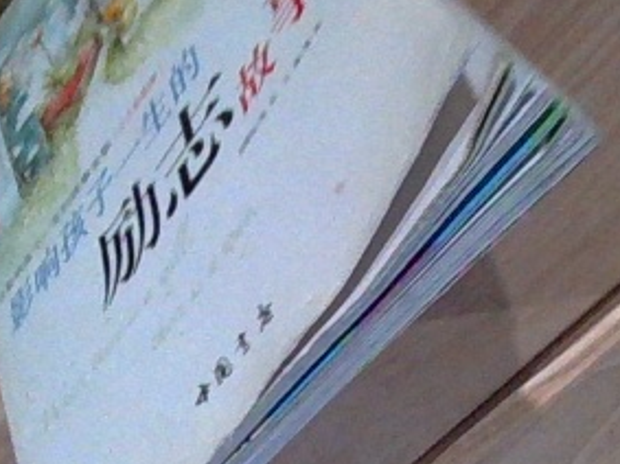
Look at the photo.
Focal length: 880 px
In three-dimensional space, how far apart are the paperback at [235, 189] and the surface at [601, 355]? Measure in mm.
195 millimeters
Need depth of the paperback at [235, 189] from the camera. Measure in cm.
17.4 centimeters
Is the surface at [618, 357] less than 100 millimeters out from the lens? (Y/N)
N
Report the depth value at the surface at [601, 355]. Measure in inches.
12.4 inches
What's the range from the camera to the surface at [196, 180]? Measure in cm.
18.8 centimeters
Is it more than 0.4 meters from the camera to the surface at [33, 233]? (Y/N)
N
